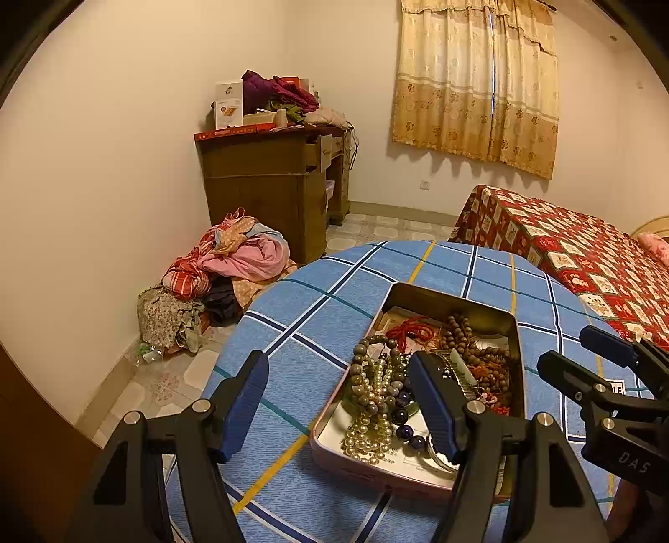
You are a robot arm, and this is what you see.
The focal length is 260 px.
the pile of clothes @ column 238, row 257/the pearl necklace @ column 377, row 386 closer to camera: the pearl necklace
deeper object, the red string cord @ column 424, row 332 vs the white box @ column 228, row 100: the white box
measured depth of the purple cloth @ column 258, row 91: 953 mm
